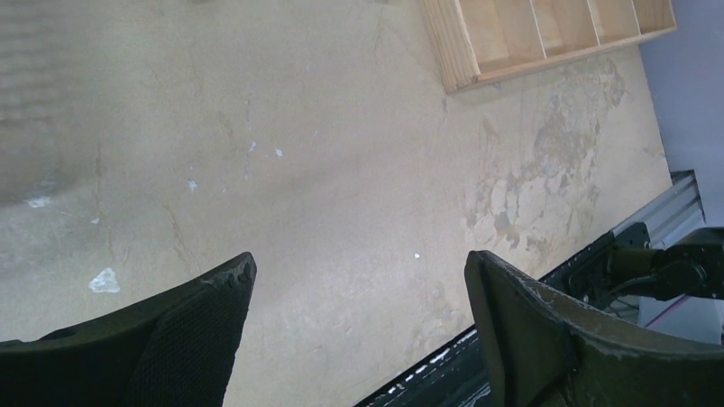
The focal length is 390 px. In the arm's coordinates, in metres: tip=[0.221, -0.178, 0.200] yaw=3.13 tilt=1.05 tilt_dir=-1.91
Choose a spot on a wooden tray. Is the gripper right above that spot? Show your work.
Wooden tray: at (513, 23)
Where the gripper would land: (262, 252)
Gap right in the picture ≈ 0.262 m
Gap up in the picture ≈ 0.261 m
Picture right, in the arm's axes = (cos(yaw), sin(yaw)) = (cos(3.13), sin(3.13)) = (-1.000, 0.012)
Picture up, in the arm's axes = (-sin(yaw), cos(yaw)) = (-0.012, -1.000)
Move = gap right × picture right + gap up × picture up = 0.262 × (-1.000, 0.012) + 0.261 × (-0.012, -1.000) = (-0.265, -0.258) m
New position = tip + move = (0.221, -0.178) + (-0.265, -0.258) = (-0.044, -0.436) m
Length of the move = √((-0.265)² + (-0.258)²) = 0.370 m
Lined up (within 0.02 m)? 0.370 ≥ 0.02, so no
